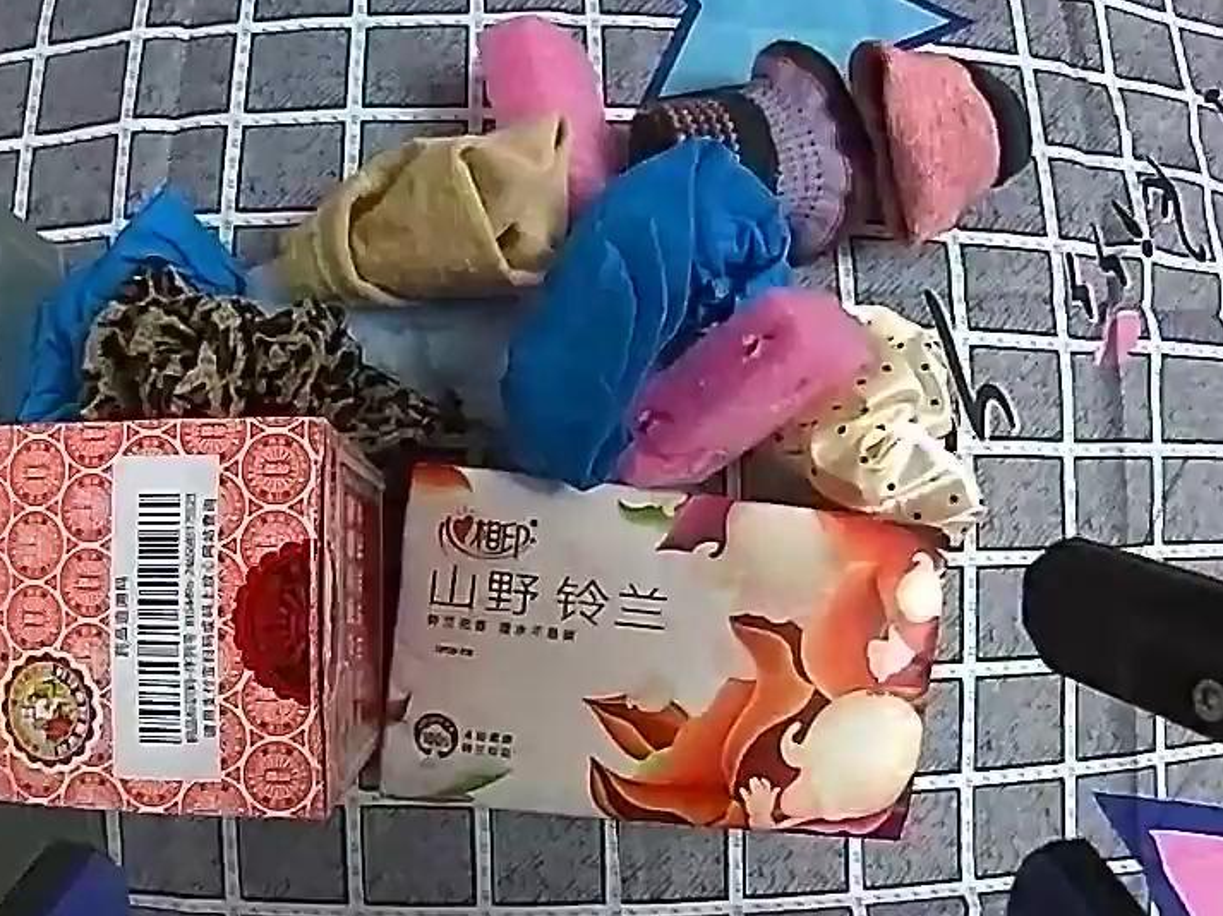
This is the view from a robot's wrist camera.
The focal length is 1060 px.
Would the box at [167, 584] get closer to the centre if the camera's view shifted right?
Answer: no
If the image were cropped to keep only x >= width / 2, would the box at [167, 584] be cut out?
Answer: yes
